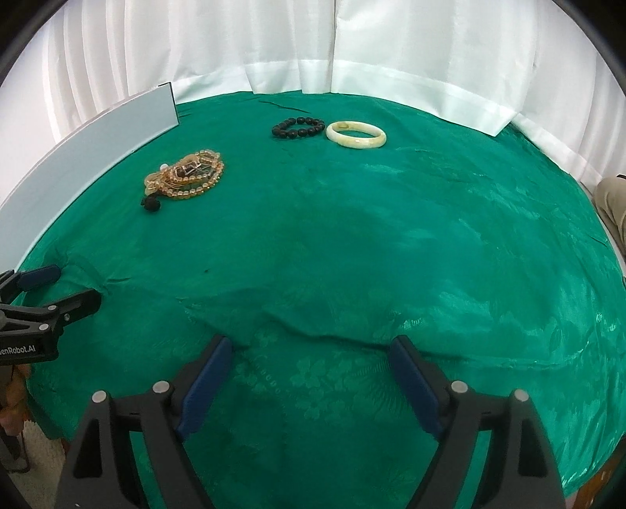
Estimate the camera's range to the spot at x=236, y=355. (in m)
0.109 meters

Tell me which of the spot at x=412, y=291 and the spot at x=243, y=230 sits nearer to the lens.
the spot at x=412, y=291

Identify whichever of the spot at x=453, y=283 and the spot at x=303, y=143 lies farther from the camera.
the spot at x=303, y=143

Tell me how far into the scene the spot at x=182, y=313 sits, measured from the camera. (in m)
0.122 meters

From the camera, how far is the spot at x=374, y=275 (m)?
0.139 meters

